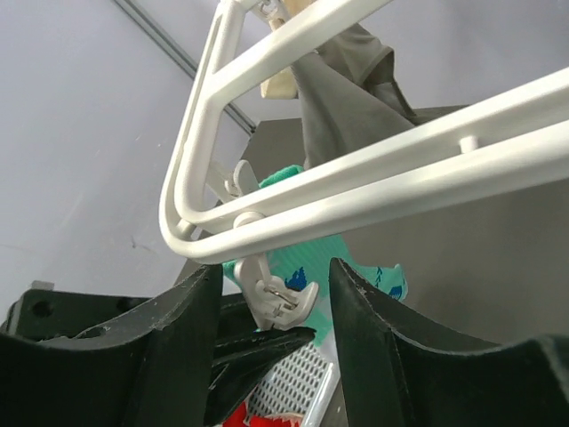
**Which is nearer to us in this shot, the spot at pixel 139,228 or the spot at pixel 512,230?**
the spot at pixel 512,230

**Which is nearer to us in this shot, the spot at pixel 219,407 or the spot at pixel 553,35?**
the spot at pixel 219,407

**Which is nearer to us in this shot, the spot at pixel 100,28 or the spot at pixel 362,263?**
the spot at pixel 362,263

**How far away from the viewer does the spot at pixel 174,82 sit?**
92.1 cm

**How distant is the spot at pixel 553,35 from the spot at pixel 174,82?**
80.6 cm

